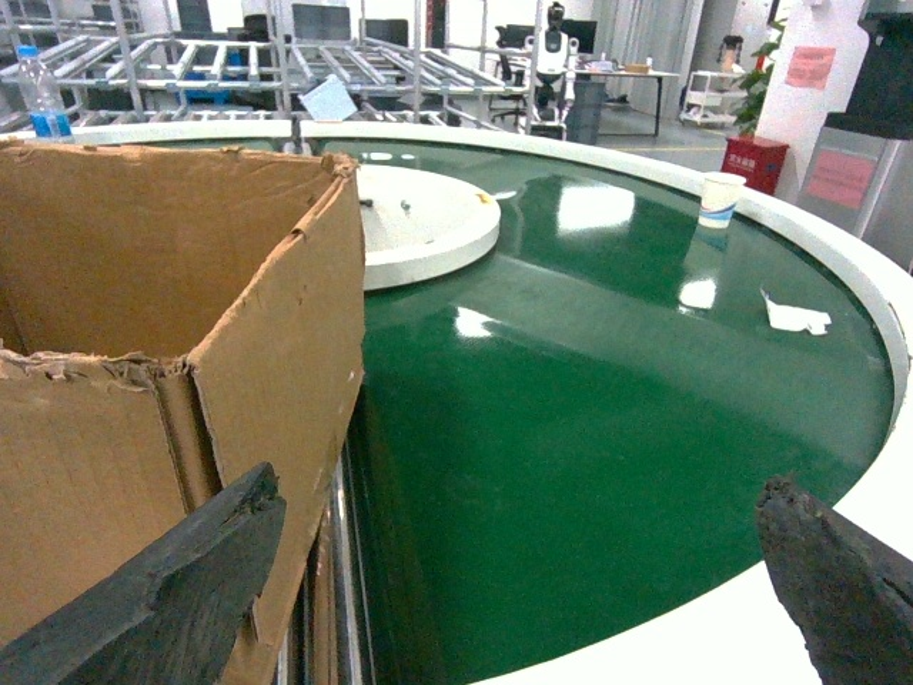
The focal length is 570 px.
The estimated width of the paper cup is 6.1 centimeters.
The physical length of the paper cup comes to roughly 10.1 centimeters.
